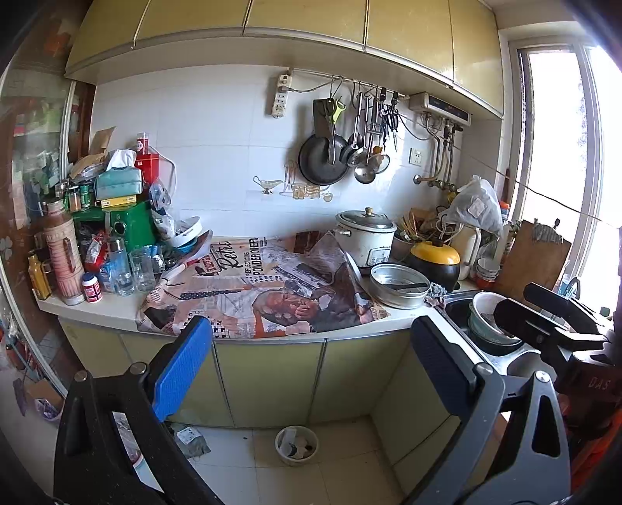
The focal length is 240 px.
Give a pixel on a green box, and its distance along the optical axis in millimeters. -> (130,225), 648 mm
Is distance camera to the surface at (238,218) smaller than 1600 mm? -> yes
